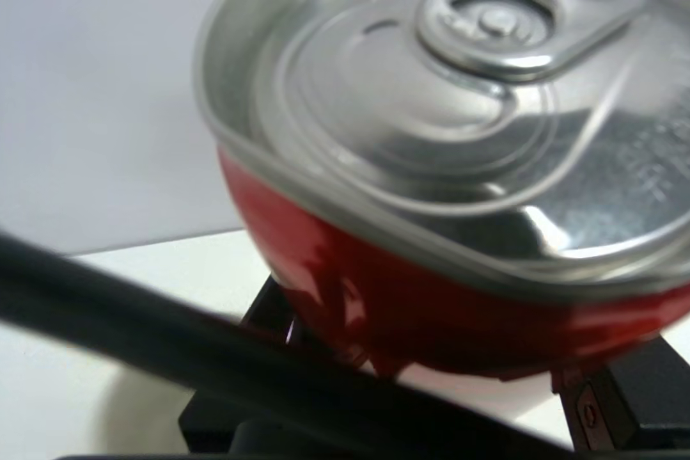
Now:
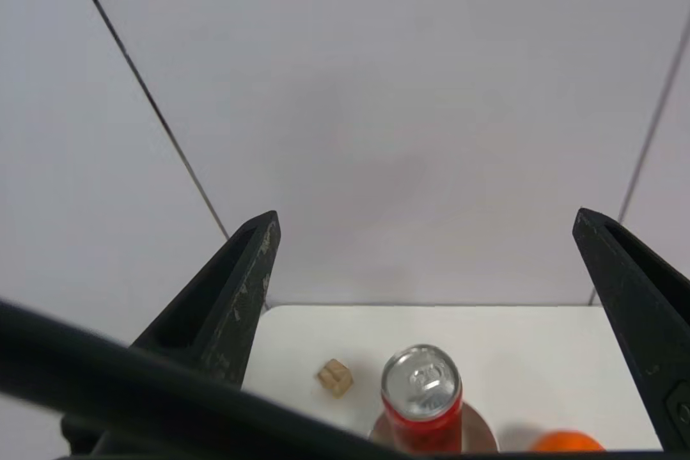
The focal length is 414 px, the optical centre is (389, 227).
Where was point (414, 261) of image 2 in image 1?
[203, 175]
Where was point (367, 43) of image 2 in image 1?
out of view
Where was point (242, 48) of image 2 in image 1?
out of view
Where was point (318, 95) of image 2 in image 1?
out of view
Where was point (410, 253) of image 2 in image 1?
[195, 162]
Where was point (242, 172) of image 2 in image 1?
out of view
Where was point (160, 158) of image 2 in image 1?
out of view
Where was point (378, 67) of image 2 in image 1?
out of view
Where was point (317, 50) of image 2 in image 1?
out of view
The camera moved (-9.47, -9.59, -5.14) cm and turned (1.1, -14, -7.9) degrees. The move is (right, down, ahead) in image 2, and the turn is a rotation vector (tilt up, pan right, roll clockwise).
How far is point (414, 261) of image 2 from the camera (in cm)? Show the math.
Match in image 1: (203, 175)
Lens distortion: small
With the camera's turn undone = (203, 175) rotated by (-1.1, 14, 7.9) degrees = (322, 170)
Shift in x = 322 - 414 = -92 px
Pixels from centre = 322 - 389 = -67 px
Depth = (focal length * move right - pixels from centre * move ahead) / shift = (414 * (-9.47) - (-67) * (-5.14)) / (-92) = (-3920.58 - 344.38) / (-92) = -4264.96 / (-92) = 46.4 cm
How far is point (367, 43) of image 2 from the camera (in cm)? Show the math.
Match in image 1: out of view, so can't triangulate
Depth by eye ~ 30.0 cm
